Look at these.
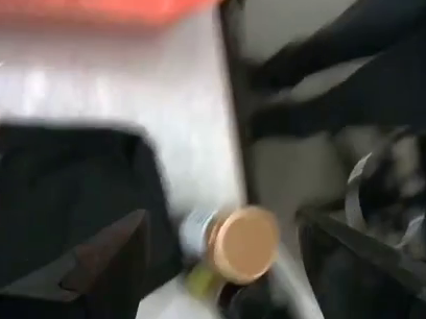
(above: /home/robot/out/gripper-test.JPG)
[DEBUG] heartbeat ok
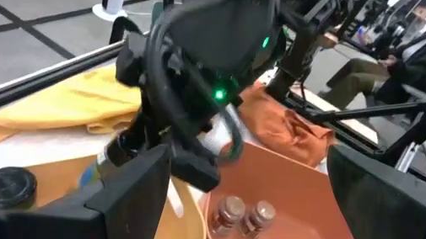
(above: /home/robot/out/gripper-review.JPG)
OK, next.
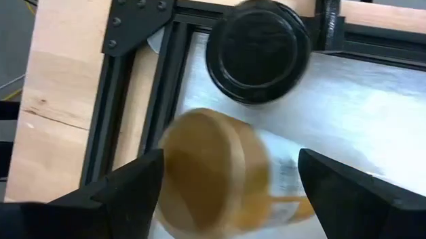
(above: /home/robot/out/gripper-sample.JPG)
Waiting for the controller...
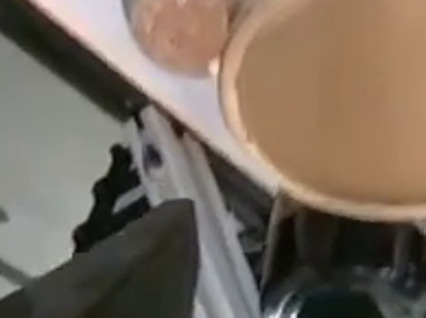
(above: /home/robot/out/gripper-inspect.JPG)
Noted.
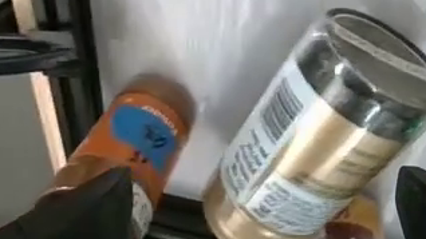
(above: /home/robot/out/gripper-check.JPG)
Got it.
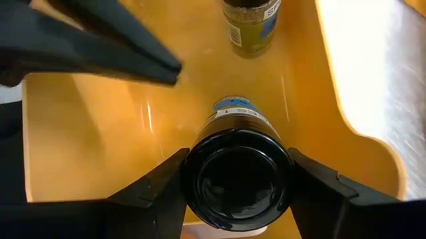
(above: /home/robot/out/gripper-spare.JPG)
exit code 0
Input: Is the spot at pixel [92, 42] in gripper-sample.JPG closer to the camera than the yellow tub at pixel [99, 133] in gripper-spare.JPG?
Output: No.
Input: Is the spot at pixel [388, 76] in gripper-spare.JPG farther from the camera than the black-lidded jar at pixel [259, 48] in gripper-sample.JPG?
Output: Yes.
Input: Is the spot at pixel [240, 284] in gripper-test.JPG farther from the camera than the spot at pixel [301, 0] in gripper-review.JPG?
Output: Yes.
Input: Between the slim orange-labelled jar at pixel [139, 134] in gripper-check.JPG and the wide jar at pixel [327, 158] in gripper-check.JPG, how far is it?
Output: Around 8.6 cm.
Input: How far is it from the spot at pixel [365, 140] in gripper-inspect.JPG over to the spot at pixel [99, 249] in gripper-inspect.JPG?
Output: Around 5.8 cm.
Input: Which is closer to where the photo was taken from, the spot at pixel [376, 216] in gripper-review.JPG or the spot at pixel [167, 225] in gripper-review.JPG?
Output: The spot at pixel [376, 216] in gripper-review.JPG.
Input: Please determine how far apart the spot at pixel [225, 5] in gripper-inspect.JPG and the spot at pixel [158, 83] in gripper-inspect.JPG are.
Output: Around 10.4 cm.
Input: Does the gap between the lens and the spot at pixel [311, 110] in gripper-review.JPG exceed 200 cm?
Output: No.
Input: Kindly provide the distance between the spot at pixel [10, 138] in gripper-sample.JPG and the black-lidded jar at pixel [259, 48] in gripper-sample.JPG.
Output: Around 165.3 cm.
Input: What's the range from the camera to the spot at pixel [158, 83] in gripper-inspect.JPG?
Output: Around 28.0 cm.
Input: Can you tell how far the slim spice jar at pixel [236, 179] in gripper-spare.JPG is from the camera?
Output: Around 8.3 cm.
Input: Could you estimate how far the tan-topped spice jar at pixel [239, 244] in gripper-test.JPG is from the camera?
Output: Around 28.0 cm.
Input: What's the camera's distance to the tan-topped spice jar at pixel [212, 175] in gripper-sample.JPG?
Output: Around 9.6 cm.
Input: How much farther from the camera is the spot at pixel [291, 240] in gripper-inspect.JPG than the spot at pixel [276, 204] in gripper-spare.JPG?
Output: 10.1 cm.
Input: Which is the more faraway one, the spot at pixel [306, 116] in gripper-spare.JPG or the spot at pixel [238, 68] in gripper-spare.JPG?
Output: The spot at pixel [238, 68] in gripper-spare.JPG.
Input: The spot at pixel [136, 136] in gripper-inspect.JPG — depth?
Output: Around 29.6 cm.
